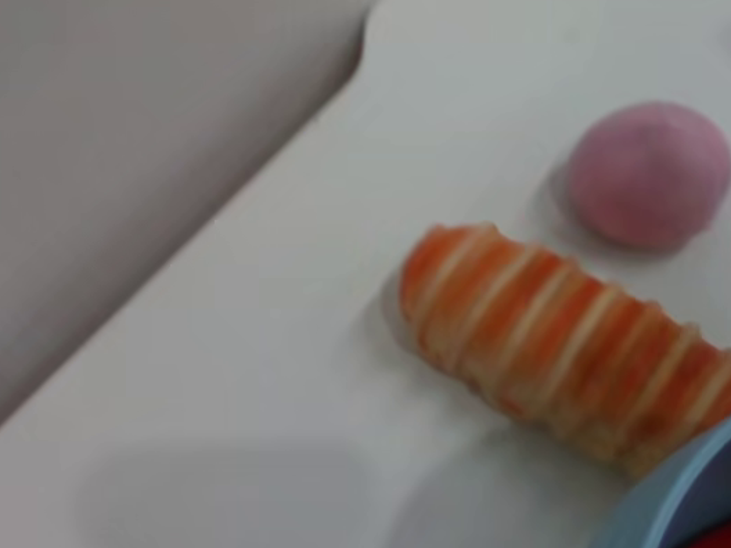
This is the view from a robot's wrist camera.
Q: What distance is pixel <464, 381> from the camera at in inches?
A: 13.0 inches.
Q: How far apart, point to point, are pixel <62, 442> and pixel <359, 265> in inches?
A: 5.5 inches.
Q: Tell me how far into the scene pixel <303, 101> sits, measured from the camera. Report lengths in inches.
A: 17.4 inches.
